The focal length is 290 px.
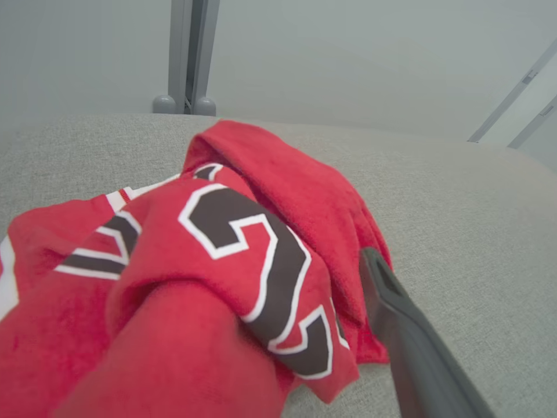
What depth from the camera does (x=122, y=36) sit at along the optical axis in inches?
17.90

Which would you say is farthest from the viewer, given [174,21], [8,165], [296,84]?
[296,84]

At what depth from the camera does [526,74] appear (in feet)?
2.715

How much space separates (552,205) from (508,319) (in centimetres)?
27.5

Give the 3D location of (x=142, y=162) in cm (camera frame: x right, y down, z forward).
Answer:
(-10.6, -3.6, 23.0)

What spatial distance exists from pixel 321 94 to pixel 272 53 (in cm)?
17.5

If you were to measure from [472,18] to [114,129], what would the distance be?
867 millimetres

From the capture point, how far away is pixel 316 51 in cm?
60.5

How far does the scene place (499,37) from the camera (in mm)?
739

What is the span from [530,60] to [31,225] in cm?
120.6

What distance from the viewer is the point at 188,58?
1.698ft

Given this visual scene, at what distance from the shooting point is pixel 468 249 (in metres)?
0.261

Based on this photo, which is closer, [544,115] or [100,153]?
[100,153]

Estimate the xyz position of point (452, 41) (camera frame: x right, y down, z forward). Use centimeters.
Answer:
(45.6, -44.2, 72.0)

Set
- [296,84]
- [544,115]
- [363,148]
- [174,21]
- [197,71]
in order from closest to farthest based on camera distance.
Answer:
[363,148] < [174,21] < [197,71] < [296,84] < [544,115]

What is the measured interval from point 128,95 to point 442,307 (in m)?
0.580

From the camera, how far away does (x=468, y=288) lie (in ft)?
0.747

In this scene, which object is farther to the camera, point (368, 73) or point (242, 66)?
point (368, 73)

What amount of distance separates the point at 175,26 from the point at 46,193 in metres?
0.399

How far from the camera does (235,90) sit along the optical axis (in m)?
0.605

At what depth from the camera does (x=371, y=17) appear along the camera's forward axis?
0.588m

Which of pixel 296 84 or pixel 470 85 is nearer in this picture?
pixel 296 84

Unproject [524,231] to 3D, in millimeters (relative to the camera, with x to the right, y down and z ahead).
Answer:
(285, 27, 313)
